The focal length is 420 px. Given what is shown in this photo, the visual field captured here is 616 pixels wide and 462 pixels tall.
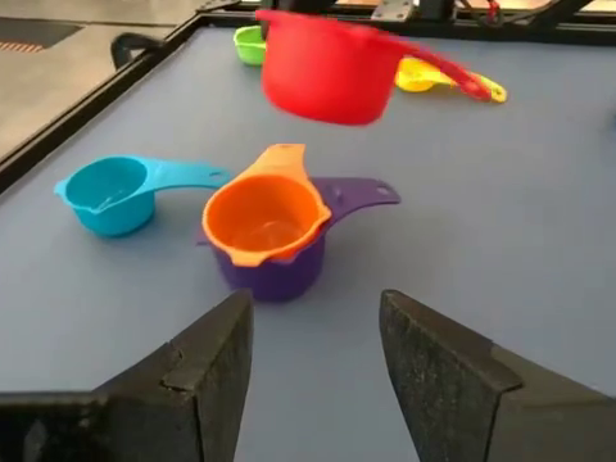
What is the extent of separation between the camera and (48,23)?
3.501m

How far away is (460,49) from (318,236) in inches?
16.77

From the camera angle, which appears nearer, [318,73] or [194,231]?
[318,73]

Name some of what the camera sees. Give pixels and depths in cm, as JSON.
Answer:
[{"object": "purple cup", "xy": [289, 267], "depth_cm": 26.6}, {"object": "orange cup", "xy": [266, 221], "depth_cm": 31.4}]

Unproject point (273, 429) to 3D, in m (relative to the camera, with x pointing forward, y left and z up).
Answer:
(0.226, 0.019, -0.109)

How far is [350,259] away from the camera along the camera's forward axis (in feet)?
1.023

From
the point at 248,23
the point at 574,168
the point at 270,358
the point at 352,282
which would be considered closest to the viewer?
the point at 270,358

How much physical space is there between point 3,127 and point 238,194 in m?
2.702

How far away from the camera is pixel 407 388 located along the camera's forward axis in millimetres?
89

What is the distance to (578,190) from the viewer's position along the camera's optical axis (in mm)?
358

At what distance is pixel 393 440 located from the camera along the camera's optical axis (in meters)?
0.221

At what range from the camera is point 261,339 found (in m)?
0.266

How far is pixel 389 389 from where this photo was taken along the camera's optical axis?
241 millimetres

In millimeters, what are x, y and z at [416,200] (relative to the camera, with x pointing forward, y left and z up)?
(356, -90, 25)

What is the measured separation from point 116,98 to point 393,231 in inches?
15.57

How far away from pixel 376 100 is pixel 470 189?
166 millimetres

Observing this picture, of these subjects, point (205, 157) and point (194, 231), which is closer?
point (194, 231)

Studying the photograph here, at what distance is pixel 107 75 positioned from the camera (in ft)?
8.816
